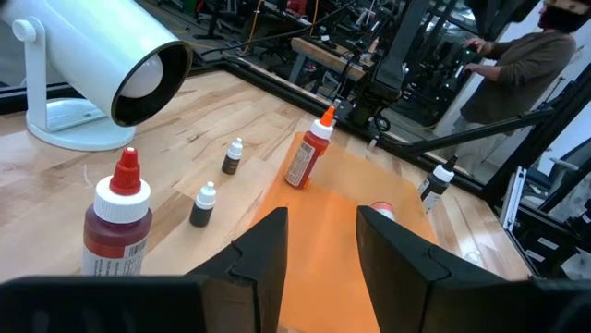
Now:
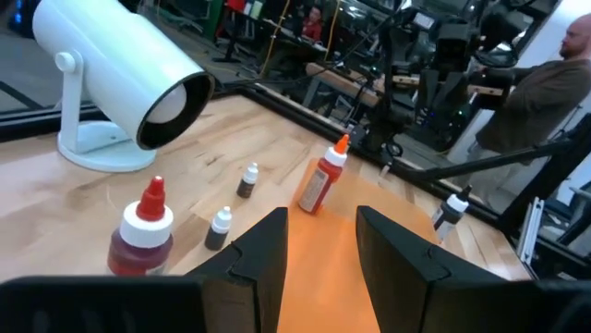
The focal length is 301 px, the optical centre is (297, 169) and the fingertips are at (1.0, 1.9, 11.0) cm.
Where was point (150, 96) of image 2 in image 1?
[123, 68]
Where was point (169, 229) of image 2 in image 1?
[147, 204]
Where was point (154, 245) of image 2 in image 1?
[132, 220]
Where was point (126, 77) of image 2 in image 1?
[95, 46]
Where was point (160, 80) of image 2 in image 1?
[132, 49]
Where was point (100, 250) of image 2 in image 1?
[77, 230]
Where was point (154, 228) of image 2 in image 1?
[130, 202]
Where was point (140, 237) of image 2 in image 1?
[116, 213]
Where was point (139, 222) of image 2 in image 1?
[114, 197]
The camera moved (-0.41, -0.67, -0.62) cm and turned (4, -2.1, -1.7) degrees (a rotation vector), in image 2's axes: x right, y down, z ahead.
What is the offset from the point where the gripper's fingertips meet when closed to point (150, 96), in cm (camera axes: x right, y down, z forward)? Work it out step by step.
Match in image 1: (123, 68)
Lens distortion: small
With the camera's turn undone = (123, 68) rotated by (-4, 2.1, 1.7) degrees = (143, 88)
Disparity in y = 88 - 96 = -8 px, too small to triangulate
Estimated depth ≈ 27.3 cm
Right of the camera = (x - centre x) · depth / focal length = (150 - 297) · 27.3 / 301 = -13.3 cm
Down from the camera = (y - centre y) · depth / focal length = (96 - 169) · 27.3 / 301 = -6.6 cm
From the fingertips = (right, down, depth) - fingertips = (-13.3, -6.6, 27.3) - (1.0, 1.9, 11.0) = (-14.3, -8.5, 16.3) cm
Between the fingers? no
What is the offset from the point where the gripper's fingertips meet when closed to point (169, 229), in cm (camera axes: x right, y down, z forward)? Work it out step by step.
Match in image 1: (147, 204)
Lens distortion: small
With the camera's turn undone = (147, 204) rotated by (-4, 2.1, 1.7) degrees = (158, 220)
Disparity in x = 158 - 169 = -11 px
Pixels from centre = 158 - 297 = -139 px
Depth = (focal length · move right - pixels from centre · move ahead) / disparity = (301 · (-0.41) - (-139) · (-0.62)) / (-11) = (-123.41 - 86.18) / (-11) = -209.59 / (-11) = 19.1 cm
Right of the camera = (x - centre x) · depth / focal length = (169 - 297) · 19.1 / 301 = -8.1 cm
Down from the camera = (y - centre y) · depth / focal length = (229 - 169) · 19.1 / 301 = 3.8 cm
From the fingertips = (right, down, depth) - fingertips = (-8.1, 3.8, 19.1) - (1.0, 1.9, 11.0) = (-9.1, 1.9, 8.1) cm
Between the fingers? no
